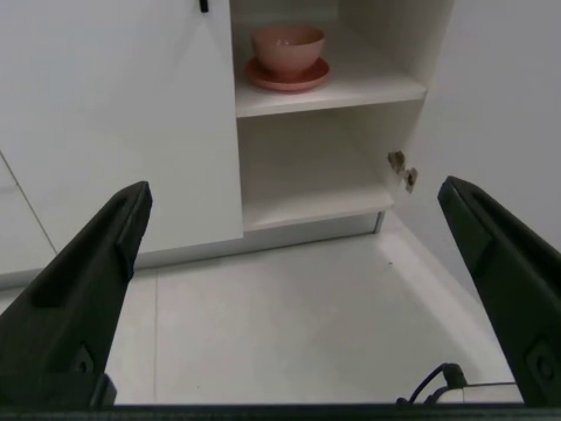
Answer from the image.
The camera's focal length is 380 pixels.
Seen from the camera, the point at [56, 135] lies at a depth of 60cm.
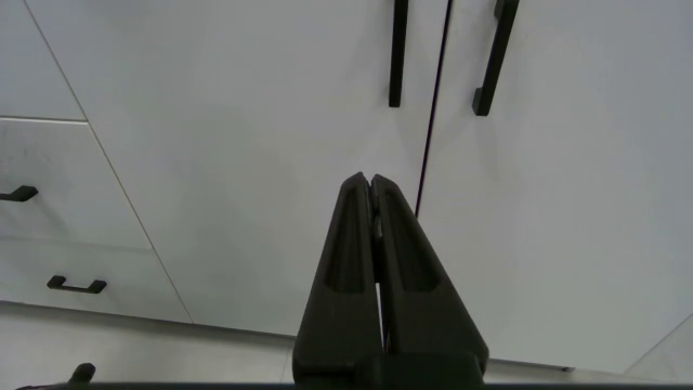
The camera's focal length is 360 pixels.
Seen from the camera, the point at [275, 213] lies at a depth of 44cm.
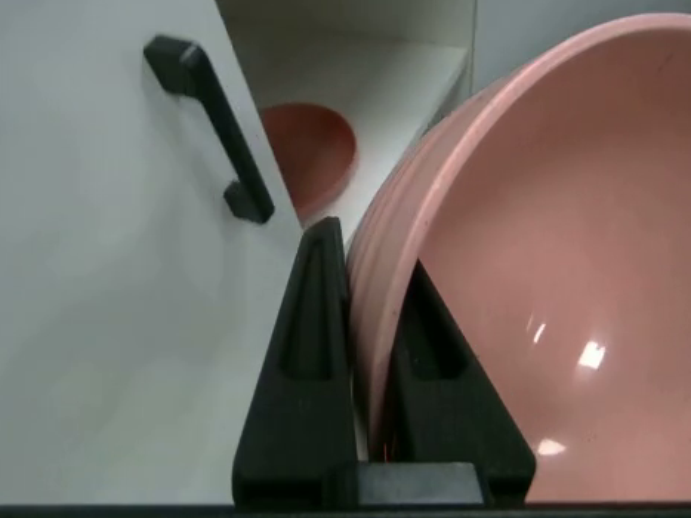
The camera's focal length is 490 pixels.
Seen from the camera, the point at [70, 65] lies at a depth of 14cm.
